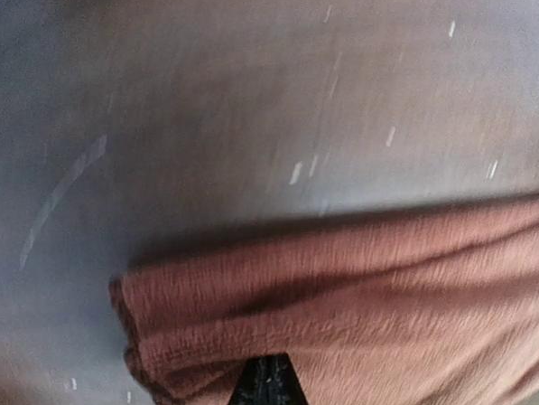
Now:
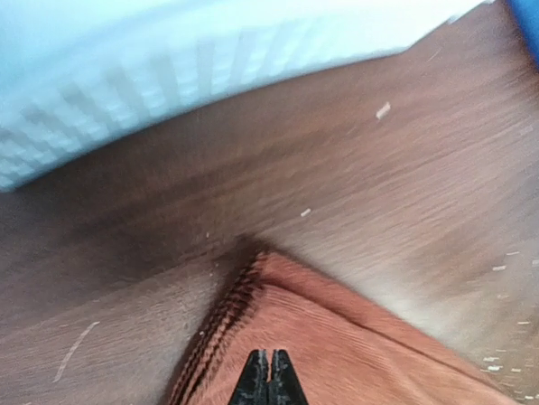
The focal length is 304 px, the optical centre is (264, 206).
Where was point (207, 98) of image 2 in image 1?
out of view
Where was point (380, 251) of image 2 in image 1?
[515, 112]
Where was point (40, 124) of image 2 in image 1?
out of view
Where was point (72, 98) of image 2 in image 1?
out of view
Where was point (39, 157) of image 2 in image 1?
out of view
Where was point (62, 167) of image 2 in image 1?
out of view
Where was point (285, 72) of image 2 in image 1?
out of view
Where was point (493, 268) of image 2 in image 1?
out of view
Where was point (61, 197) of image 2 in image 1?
out of view
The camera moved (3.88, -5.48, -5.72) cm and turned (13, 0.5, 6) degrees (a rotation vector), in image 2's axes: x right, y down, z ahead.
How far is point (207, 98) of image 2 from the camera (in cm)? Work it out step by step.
In image 1: out of view, so can't triangulate
Depth by eye ≈ 14.2 cm
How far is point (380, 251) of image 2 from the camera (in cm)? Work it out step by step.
In image 1: (515, 112)
Lens distortion: too large to triangulate
Depth by eye ≈ 16.3 cm
